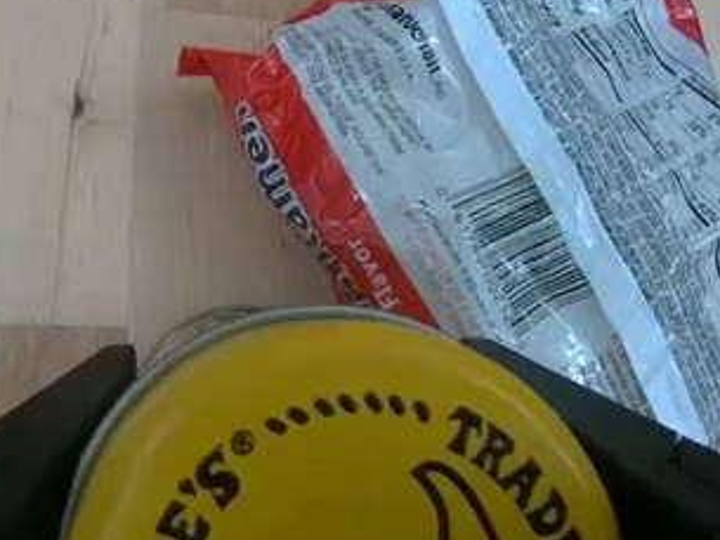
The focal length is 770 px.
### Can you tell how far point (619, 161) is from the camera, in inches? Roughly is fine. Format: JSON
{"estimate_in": 6}

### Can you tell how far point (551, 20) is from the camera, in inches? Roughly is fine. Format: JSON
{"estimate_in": 7}

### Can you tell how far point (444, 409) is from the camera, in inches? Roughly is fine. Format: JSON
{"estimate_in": 3}

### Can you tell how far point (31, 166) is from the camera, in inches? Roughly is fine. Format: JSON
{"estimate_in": 6}

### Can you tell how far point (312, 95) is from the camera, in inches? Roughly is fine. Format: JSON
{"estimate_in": 6}

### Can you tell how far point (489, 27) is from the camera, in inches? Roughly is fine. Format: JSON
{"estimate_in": 6}

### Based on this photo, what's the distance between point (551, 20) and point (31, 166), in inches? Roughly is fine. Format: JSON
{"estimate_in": 5}

